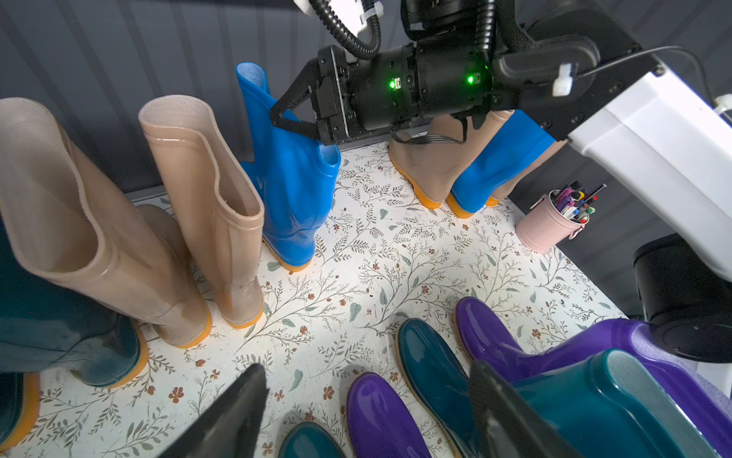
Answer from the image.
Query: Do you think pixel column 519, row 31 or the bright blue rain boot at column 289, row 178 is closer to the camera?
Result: Pixel column 519, row 31
